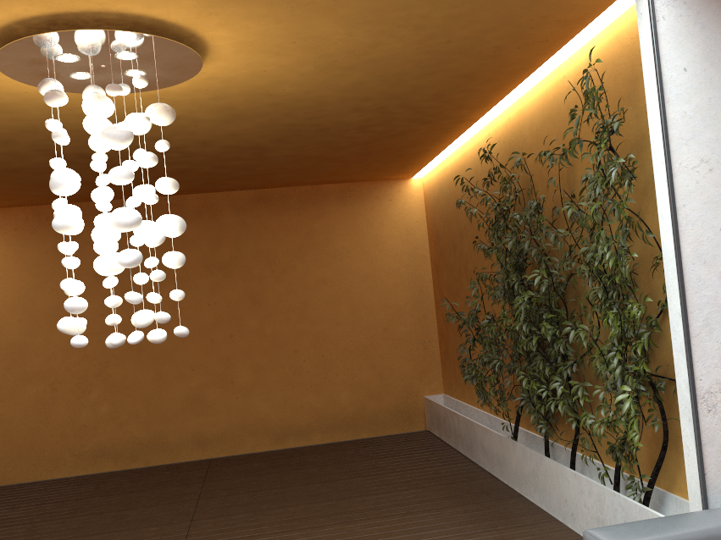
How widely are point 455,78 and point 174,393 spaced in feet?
16.9

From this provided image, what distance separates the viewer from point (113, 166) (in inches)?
265

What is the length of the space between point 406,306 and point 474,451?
2.42 m

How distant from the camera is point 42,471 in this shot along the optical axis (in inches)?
324

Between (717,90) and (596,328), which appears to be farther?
(596,328)

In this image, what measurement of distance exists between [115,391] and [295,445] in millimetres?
2089

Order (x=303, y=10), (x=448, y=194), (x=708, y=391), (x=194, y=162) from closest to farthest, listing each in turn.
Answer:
1. (x=708, y=391)
2. (x=303, y=10)
3. (x=194, y=162)
4. (x=448, y=194)

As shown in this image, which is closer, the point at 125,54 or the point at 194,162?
the point at 125,54

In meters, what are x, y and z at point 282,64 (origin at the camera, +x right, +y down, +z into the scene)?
(-0.45, -1.19, 4.39)

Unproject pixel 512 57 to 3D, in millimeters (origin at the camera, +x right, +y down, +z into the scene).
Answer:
(937, -1315, 4641)

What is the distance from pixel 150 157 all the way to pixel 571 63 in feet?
8.70

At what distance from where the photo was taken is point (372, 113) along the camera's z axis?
572cm

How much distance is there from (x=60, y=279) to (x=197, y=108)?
161 inches

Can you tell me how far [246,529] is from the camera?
549 centimetres

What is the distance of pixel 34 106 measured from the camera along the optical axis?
4750 millimetres

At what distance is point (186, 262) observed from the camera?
857 cm

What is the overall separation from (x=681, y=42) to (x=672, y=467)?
2.16 m

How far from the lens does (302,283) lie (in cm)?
874

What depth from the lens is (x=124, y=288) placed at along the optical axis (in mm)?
8472

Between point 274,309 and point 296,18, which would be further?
point 274,309

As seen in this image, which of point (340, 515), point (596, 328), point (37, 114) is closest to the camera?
point (596, 328)

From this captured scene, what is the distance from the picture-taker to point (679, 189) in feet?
10.8

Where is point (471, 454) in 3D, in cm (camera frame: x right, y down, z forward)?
(104, 172, 696)
